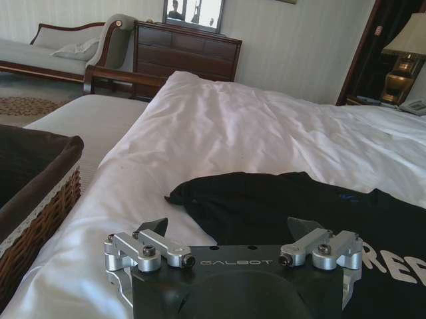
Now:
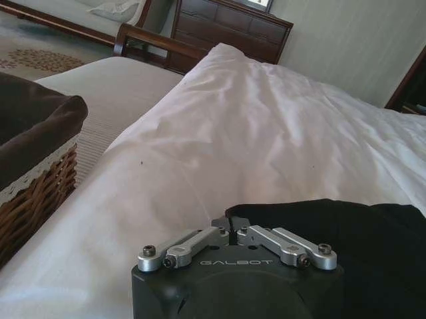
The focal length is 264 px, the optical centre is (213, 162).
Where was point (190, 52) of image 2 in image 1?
[151, 81]
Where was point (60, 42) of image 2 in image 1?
[28, 86]
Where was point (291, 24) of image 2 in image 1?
[240, 41]
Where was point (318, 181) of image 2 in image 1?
[243, 166]
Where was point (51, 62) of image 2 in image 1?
[22, 106]
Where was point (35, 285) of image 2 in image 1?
[83, 218]
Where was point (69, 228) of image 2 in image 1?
[91, 199]
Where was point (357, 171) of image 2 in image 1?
[276, 156]
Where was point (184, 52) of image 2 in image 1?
[146, 82]
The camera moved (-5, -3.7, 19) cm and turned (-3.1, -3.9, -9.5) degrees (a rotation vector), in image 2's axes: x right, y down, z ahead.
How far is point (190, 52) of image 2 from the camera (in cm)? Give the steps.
Same point in image 1: (151, 81)
Lens distortion: small
Corrected for the turn = (151, 81) rotated by (3.1, 3.9, 9.5) degrees = (184, 58)
Parallax in x = 184 - 190 = -6 px, too small to triangulate
Depth ≈ 135.2 cm
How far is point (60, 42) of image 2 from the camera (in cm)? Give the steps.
Same point in image 1: (28, 86)
Lens distortion: small
Corrected for the turn = (28, 86) rotated by (3.1, 3.9, 9.5) degrees = (66, 46)
Parallax in x = 66 - 60 = 6 px, too small to triangulate
Depth ≈ 265.9 cm
